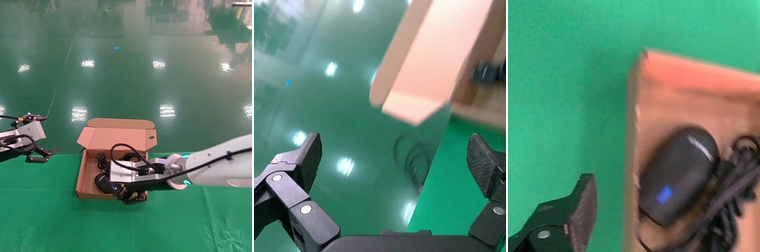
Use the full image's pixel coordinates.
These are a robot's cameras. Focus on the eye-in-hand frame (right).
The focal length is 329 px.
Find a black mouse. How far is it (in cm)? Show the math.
Position in the image: (678, 174)
Endpoints: (648, 217), (705, 130)
Apparent size = sqrt((705 - 648)**2 + (217 - 130)**2) = 104 px
Actual size ~ 10.0 cm
Distance from the camera = focal length * actual size / apparent size = 329 * 10.0 / 104 = 31.6 cm
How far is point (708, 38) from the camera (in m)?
0.391
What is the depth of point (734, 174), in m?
0.335
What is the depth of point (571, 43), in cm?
32.4
